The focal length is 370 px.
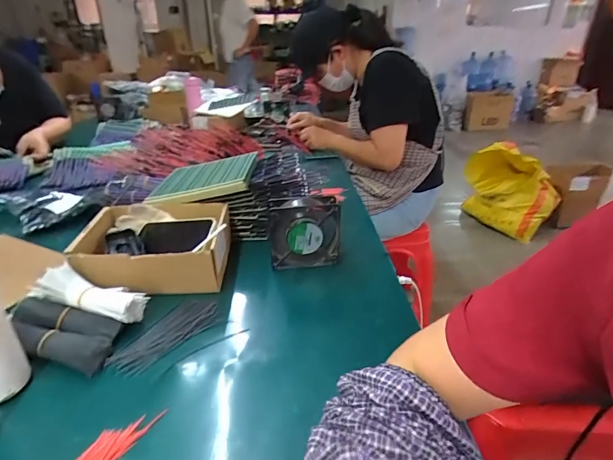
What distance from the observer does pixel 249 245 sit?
2.462ft

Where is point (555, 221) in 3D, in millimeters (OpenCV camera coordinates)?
(1525, -52, 2291)

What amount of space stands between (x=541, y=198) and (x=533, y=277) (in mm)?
2293

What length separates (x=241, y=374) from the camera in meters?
0.453

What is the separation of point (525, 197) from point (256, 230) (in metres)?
2.005

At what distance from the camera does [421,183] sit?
3.940 ft

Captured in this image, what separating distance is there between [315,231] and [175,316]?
0.255 m

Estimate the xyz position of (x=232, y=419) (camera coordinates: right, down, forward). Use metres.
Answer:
(-0.079, 0.203, 0.403)

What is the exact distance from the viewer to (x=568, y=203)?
2282 millimetres

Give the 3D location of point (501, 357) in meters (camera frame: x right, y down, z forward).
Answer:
(0.137, 0.090, 0.264)

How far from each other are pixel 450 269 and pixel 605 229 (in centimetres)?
198.1

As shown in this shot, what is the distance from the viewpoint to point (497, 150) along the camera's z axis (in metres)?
2.148

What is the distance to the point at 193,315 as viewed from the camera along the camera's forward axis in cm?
55.5

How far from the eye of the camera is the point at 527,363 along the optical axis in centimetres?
25.5

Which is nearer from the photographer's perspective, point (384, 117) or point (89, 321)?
point (89, 321)

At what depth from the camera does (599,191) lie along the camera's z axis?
2.249 meters

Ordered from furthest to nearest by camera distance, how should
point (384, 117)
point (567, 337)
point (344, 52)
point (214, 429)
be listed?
point (384, 117)
point (344, 52)
point (214, 429)
point (567, 337)

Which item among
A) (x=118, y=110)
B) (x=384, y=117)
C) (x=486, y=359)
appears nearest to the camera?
(x=486, y=359)

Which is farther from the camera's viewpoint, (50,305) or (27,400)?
(50,305)

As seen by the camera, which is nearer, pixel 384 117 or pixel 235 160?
pixel 235 160

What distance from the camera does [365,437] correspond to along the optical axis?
282mm

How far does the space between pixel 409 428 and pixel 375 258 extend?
0.440 meters

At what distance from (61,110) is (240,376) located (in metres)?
1.732
